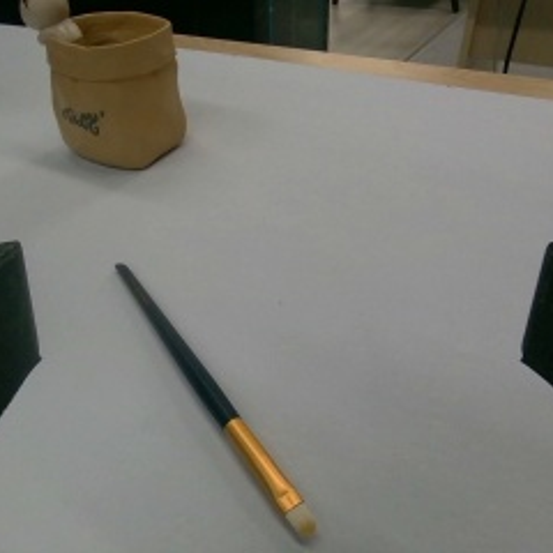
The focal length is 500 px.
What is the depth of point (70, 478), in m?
0.16
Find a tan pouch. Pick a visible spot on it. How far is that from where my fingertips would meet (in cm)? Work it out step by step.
Where the fingertips would meet: at (292, 305), depth ≈ 11.2 cm
Tan pouch: at (118, 111), depth ≈ 29.3 cm
Ahead = object depth - fingertip depth = 29.3 - 11.2 = 18.1 cm
Right of the fingertips ≈ -8.7 cm
Down from the fingertips ≈ -10.3 cm
Total distance = √(ahead² + right² + down²) = √(18.1² + (-8.7)² + (-10.3)²) = 22.6 cm
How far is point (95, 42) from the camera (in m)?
0.33
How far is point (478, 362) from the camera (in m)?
0.19
